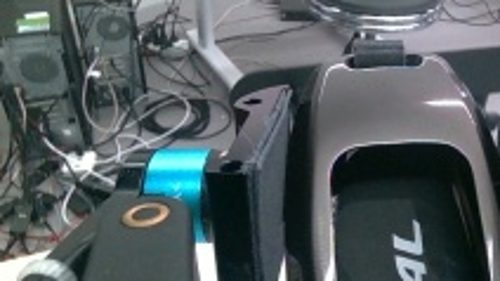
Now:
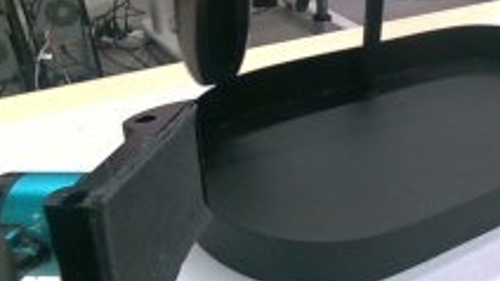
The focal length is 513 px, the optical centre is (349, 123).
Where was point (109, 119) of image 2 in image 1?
out of view
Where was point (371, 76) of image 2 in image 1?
hidden
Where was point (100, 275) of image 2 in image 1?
on the gripper
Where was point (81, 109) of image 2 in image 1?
out of view
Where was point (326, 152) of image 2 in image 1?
out of view
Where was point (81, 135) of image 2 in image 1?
out of view
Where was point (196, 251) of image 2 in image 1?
out of view
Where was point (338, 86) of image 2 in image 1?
out of view
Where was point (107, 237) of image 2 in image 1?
on the gripper
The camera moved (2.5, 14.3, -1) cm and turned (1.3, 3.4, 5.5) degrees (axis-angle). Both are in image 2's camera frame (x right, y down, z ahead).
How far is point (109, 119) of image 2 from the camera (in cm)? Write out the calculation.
In image 1: out of view, so can't triangulate
Depth ≈ 33.7 cm
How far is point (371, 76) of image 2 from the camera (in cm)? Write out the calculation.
In image 1: hidden, so can't triangulate
Depth ≈ 35.9 cm
